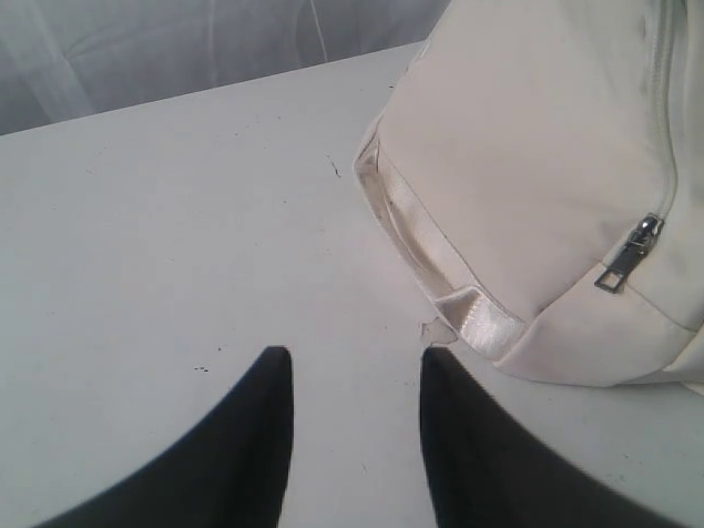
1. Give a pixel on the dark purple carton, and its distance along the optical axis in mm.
I don't see any dark purple carton in this image.
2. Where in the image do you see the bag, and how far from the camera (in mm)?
[529, 166], 286 mm
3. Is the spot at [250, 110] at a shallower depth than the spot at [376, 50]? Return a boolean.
True
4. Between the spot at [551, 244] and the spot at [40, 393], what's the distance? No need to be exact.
296 mm or so.
